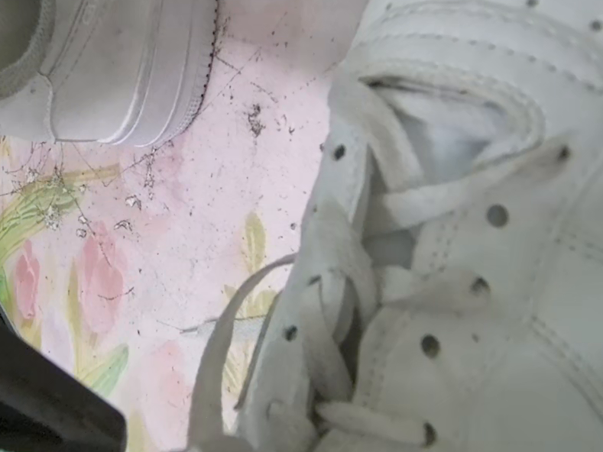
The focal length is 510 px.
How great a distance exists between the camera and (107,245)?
0.32 m

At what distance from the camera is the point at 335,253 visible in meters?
0.11

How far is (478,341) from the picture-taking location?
0.343ft

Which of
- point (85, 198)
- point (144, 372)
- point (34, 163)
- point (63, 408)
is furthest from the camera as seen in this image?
point (34, 163)

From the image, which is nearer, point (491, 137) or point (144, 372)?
point (491, 137)

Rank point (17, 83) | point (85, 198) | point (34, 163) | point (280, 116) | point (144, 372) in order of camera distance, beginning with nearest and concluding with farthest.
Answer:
point (17, 83), point (280, 116), point (144, 372), point (85, 198), point (34, 163)

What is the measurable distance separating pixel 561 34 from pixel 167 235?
0.22m

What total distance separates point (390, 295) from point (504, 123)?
0.118 ft

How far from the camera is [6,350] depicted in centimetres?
9.4

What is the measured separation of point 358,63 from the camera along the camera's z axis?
0.12 m

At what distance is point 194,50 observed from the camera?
232mm

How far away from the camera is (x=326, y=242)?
0.11 meters

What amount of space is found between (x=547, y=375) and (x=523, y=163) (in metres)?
0.04

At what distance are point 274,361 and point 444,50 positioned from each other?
0.07 m

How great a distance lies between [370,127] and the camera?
107 millimetres

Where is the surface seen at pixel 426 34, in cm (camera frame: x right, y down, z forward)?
(2.4, -3.6, 10.7)

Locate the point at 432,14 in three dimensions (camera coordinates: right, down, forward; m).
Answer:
(0.026, -0.040, 0.108)

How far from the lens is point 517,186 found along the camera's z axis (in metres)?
0.10

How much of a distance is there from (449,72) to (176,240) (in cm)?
20.1

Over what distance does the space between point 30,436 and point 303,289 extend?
67 mm

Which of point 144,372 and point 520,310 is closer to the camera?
point 520,310

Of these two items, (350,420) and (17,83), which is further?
(17,83)

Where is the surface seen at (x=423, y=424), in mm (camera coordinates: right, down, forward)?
(21, 33, 103)
